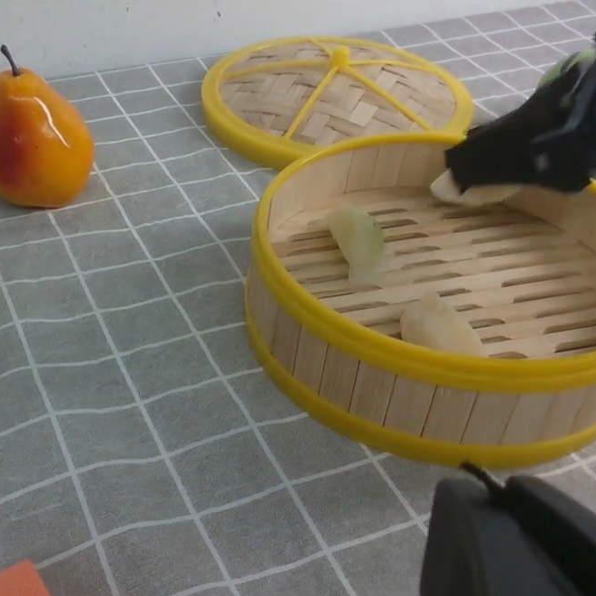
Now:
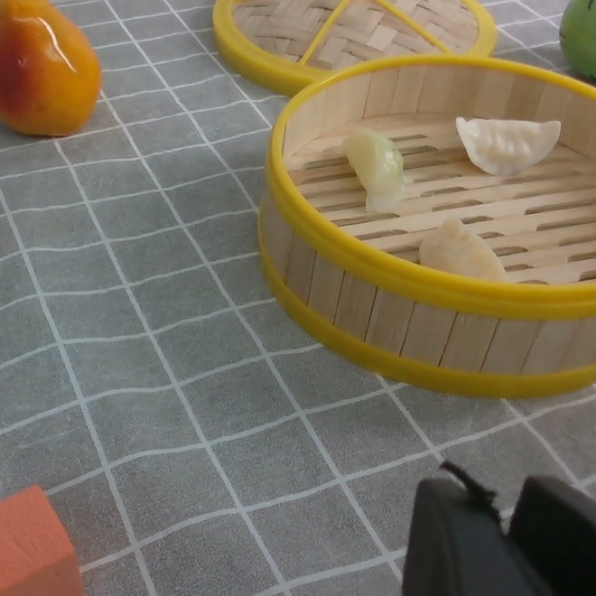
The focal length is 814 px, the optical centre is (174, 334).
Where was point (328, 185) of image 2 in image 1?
[312, 257]
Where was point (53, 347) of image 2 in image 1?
[46, 418]
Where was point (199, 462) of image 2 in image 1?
[187, 534]
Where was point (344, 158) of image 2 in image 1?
[327, 231]
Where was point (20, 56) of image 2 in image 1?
[16, 133]
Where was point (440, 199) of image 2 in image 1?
[420, 271]
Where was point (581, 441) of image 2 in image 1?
hidden
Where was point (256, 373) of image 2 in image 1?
[244, 443]
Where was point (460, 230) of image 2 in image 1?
[439, 304]
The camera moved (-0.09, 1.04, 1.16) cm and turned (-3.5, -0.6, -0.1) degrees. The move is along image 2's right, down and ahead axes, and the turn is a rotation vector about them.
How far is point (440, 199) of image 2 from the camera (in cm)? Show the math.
Match in image 1: (420, 271)
Lens distortion: small
Corrected for the turn = (420, 271) rotated by (3.5, 0.6, 0.1) degrees = (431, 221)
Parallax in y = 221 − 199 = 22 px
Pixels from centre = 221 − 334 = -113 px
Depth = (focal length × move down − pixels from centre × move ahead) ÷ parallax = (814 × 1.04 − (-113) × 1.16) ÷ 22 = (846.56 − (-131.08)) ÷ 22 = 977.64 ÷ 22 = 44.4 cm
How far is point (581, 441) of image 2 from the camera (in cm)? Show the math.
Match in image 1: hidden, so can't triangulate
Depth by eye ≈ 37.4 cm
